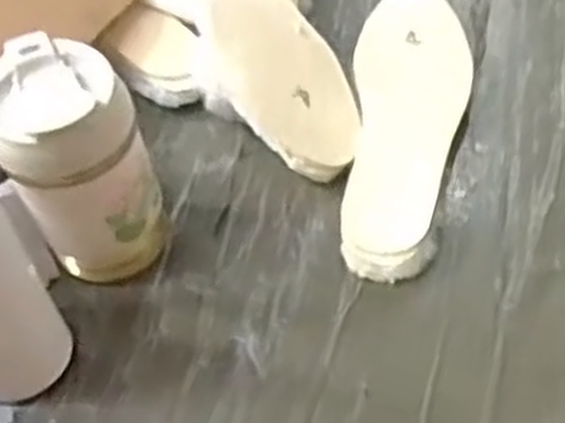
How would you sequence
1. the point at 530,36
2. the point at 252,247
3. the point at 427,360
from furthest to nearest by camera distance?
the point at 530,36 → the point at 252,247 → the point at 427,360

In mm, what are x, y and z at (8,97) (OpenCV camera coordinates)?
(-152, -64, 535)

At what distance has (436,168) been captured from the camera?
642mm

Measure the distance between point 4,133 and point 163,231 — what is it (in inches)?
5.98

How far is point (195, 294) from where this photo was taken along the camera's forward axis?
2.040ft

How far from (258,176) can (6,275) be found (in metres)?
0.20

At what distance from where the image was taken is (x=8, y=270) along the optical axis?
54.2 centimetres

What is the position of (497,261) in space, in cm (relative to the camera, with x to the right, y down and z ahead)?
(14.5, 3.4, 60.4)

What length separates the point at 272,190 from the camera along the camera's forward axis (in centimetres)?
66.7

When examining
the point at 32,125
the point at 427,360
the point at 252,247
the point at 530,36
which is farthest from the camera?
the point at 530,36

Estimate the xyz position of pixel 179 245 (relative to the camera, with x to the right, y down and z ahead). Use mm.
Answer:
(-70, 23, 646)

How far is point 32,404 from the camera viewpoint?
0.59 meters

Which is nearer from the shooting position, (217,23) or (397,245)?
(397,245)

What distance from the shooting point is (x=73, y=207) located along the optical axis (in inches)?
22.10

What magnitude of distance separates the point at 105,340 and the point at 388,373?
186 millimetres

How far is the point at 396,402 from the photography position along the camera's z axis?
559 mm

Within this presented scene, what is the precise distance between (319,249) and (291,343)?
0.243 feet

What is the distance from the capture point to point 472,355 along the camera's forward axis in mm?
571

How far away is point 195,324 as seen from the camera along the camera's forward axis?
0.61 m

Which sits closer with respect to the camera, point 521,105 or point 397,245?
point 397,245

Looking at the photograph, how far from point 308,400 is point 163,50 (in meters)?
0.33

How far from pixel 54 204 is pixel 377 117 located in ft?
0.78
